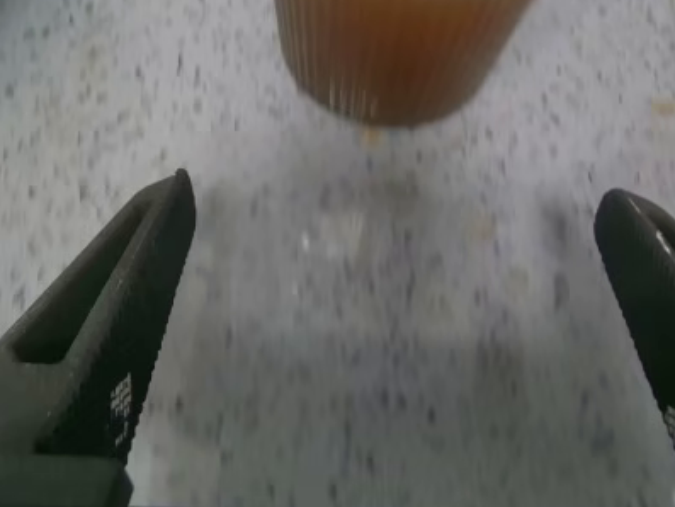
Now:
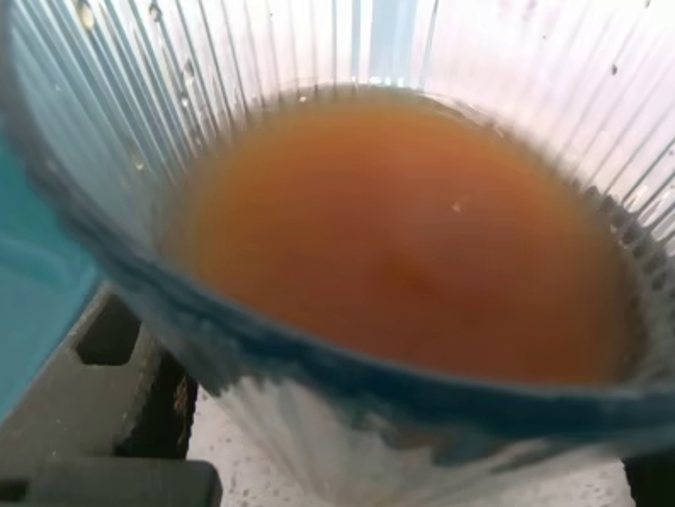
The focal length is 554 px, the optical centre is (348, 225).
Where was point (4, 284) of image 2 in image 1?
out of view
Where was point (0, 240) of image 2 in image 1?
out of view
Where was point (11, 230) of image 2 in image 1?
out of view
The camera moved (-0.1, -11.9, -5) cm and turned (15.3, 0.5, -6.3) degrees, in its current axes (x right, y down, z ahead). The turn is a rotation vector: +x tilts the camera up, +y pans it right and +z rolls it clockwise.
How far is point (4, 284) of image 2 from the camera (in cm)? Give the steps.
Match in image 1: out of view, so can't triangulate
Estimated depth ≈ 26.7 cm
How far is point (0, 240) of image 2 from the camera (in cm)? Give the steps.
Match in image 1: out of view, so can't triangulate
Estimated depth ≈ 27.2 cm
